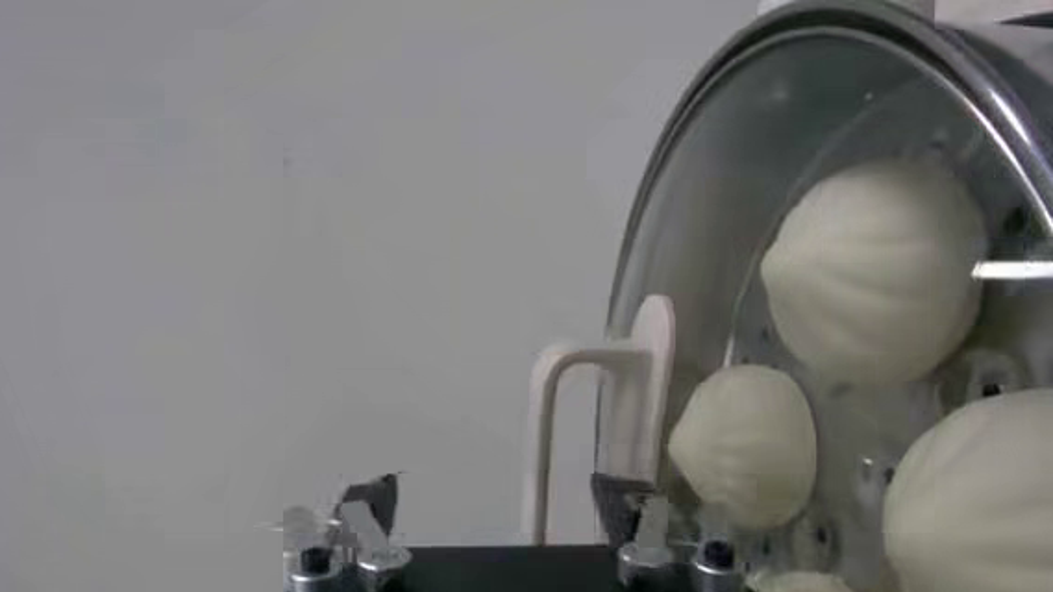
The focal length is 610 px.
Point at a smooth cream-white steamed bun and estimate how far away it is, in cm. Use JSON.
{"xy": [878, 246], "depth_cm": 20.3}
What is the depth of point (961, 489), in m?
0.141
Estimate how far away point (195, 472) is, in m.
0.554
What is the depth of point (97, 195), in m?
0.528
